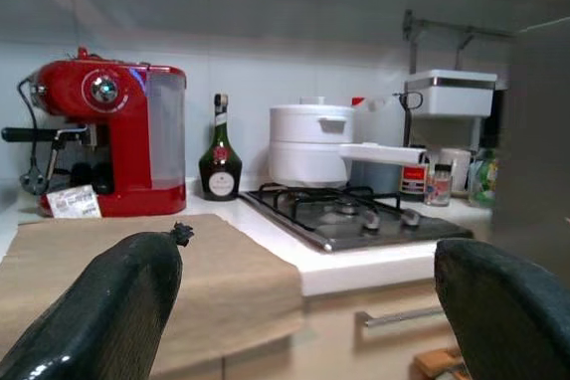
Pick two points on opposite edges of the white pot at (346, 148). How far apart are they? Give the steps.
Physical size ≈ 15.5 cm
Opposite edges: (346, 106), (346, 181)
Apparent size = 181 - 106 = 75 px
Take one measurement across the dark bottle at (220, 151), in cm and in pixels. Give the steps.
Physical size ≈ 23.2 cm
Opposite edges: (220, 94), (220, 200)
Apparent size = 200 - 94 = 106 px
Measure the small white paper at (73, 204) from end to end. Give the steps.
Physical size ≈ 5.4 cm
Opposite edges: (70, 188), (76, 218)
Apparent size = √((76 - 70)² + (218 - 188)²) = 31 px
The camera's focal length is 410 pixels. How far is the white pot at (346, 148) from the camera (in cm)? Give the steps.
Distance from the camera = focal length · physical size / apparent size = 410 · 15.5 / 75 = 84.7 cm
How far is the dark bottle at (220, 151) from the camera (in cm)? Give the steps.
Distance from the camera = focal length · physical size / apparent size = 410 · 23.2 / 106 = 89.7 cm
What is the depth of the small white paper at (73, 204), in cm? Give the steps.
Distance from the camera = focal length · physical size / apparent size = 410 · 5.4 / 31 = 71.4 cm
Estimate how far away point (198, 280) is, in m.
0.456
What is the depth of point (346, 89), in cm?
108.2
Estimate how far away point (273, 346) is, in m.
0.524
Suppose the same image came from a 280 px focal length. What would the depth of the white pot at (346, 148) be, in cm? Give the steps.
Distance from the camera = focal length · physical size / apparent size = 280 · 15.5 / 75 = 57.9 cm
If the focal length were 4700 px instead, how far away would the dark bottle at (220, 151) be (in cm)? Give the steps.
Distance from the camera = focal length · physical size / apparent size = 4700 · 23.2 / 106 = 1028.7 cm
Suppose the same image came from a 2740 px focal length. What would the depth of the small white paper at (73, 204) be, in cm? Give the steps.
Distance from the camera = focal length · physical size / apparent size = 2740 · 5.4 / 31 = 477.3 cm
